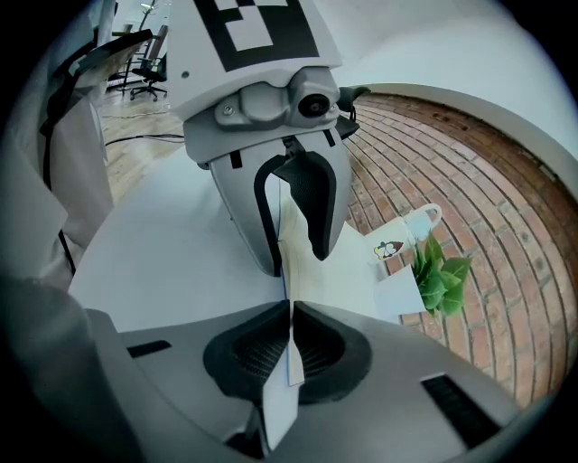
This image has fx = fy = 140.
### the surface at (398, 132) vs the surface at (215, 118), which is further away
surface at (398, 132)

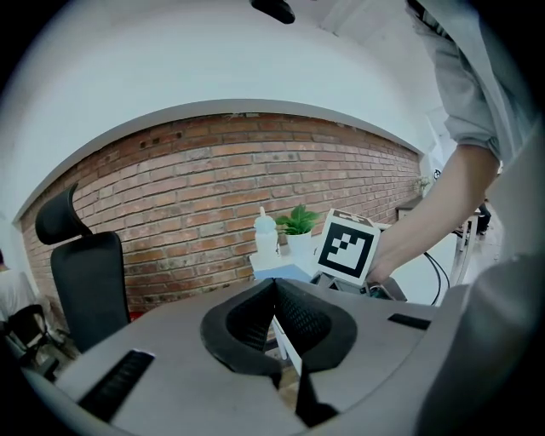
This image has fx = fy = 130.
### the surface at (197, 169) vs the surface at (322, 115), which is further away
surface at (322, 115)

